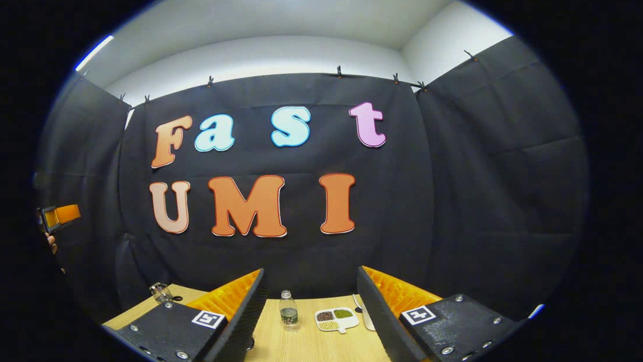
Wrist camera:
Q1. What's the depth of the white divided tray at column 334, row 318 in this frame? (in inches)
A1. Somewhere near 20.0 in.

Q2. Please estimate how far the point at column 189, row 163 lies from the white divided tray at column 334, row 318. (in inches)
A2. I get 38.5 in.

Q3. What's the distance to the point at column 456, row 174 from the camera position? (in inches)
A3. Roughly 30.0 in.

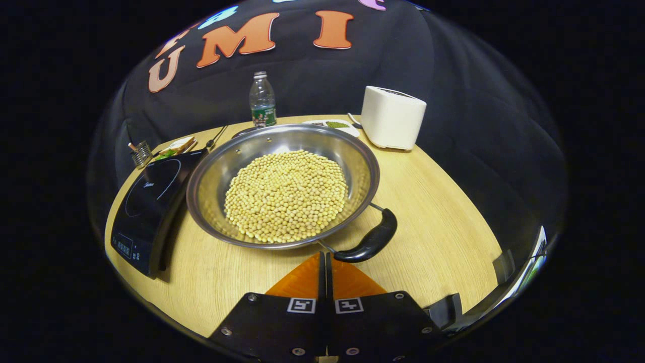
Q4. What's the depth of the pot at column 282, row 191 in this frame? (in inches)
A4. Somewhere near 9.3 in.

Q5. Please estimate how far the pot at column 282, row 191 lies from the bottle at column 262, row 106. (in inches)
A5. I get 9.2 in.

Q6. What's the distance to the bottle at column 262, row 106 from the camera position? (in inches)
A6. Roughly 11.9 in.

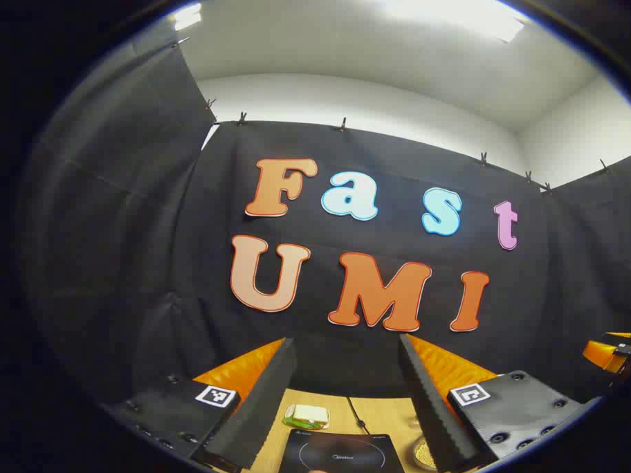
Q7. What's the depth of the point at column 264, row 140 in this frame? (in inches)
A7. Somewhere near 40.5 in.

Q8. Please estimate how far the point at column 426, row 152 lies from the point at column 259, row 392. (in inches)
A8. I get 45.7 in.

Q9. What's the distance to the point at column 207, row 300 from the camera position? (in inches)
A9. Roughly 31.4 in.

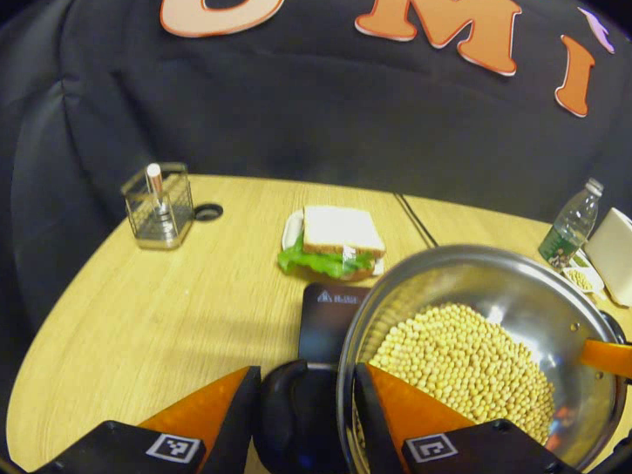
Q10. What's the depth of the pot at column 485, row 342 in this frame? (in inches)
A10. Somewhere near 8.1 in.

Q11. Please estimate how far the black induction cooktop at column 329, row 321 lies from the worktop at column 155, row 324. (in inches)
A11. I get 7.2 in.

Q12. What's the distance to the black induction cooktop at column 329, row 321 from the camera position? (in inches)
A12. Roughly 9.2 in.

